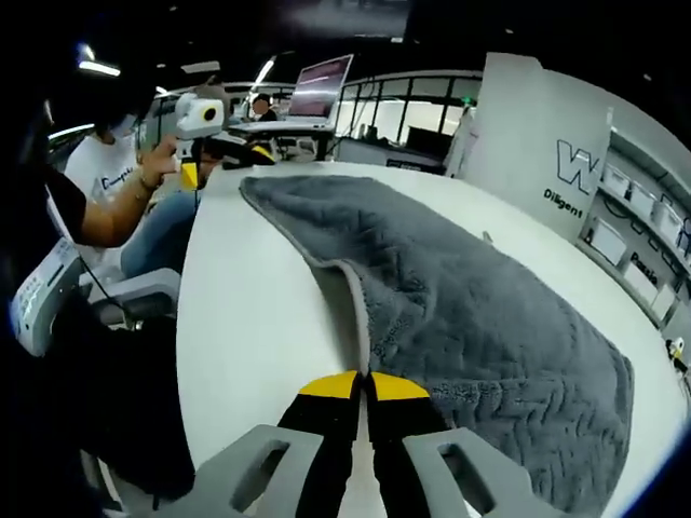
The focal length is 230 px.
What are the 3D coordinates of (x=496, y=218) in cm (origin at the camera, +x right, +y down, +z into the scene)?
(39.2, -14.3, 55.2)

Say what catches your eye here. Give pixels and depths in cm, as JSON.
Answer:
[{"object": "worktop", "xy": [259, 324], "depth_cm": 14.7}, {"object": "monitor", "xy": [320, 86], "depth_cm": 55.2}, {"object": "towel", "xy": [454, 313], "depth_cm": 17.6}]

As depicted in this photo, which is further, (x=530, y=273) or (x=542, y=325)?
(x=530, y=273)

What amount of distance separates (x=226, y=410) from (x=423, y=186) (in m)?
0.743

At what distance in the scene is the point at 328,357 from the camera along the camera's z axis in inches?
5.38

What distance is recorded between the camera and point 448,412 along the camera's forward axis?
11.0 centimetres

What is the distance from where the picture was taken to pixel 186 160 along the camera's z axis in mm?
217

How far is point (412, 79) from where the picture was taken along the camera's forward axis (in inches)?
132.32

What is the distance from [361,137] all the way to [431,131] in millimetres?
1530

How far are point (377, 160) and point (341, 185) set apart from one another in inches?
83.75

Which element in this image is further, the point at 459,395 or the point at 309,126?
the point at 309,126

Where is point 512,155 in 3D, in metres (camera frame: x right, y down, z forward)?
(1.789, -1.309, 1.957)

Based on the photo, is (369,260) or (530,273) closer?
(369,260)

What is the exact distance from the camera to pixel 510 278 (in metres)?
0.239

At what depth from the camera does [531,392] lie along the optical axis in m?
0.115

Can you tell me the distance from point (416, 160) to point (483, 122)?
3.504 ft

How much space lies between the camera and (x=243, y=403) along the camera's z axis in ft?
0.320

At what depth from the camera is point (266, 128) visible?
0.464 meters
